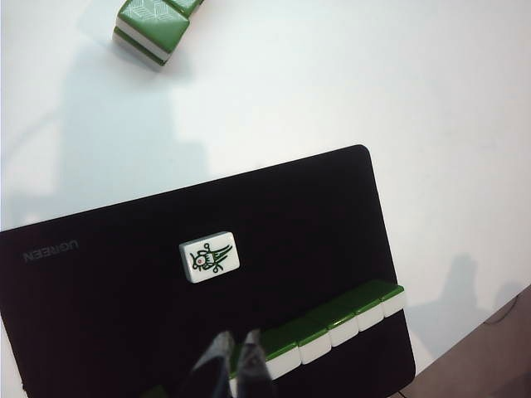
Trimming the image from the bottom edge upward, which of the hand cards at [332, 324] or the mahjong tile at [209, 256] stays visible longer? the mahjong tile
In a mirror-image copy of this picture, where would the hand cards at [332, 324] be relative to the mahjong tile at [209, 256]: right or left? left
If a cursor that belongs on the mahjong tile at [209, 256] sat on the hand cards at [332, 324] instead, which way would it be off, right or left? right
